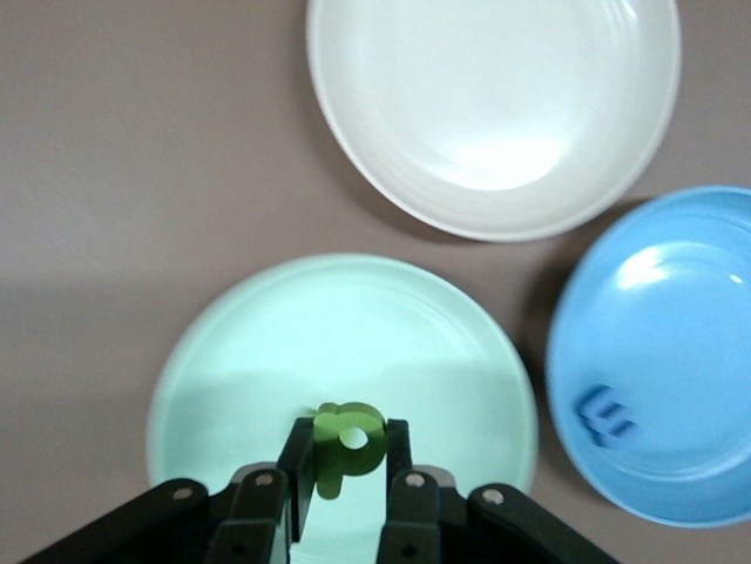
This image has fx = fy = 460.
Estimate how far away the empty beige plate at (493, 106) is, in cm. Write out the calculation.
Actual size: about 18.5 cm
Edge pixels: (326, 121), (669, 121)
Size in the image = 669 - 326 = 343 px
Depth = focal length * actual size / size in the image = 460 * 18.5 / 343 = 24.8 cm
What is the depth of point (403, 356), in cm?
25.7
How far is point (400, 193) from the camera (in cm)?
23.8
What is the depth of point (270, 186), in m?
0.249
